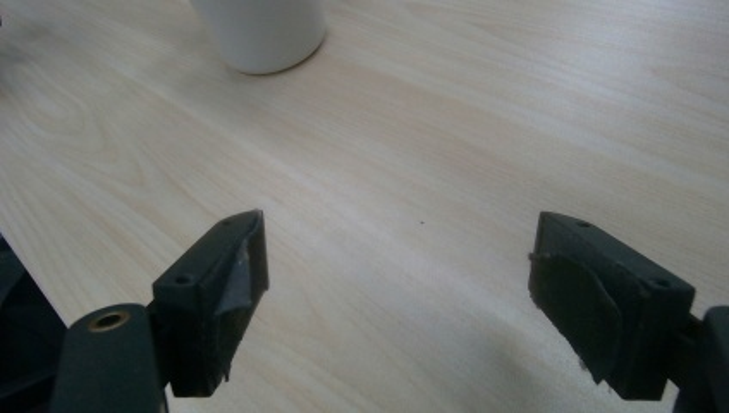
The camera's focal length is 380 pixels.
[request] Give a pixel on the round white ceramic cup, and its distance along the optical axis in m.
[reply] (260, 28), 0.207 metres
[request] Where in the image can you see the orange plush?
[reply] Orange plush not visible.
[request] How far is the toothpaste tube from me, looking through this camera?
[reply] Toothpaste tube not visible.
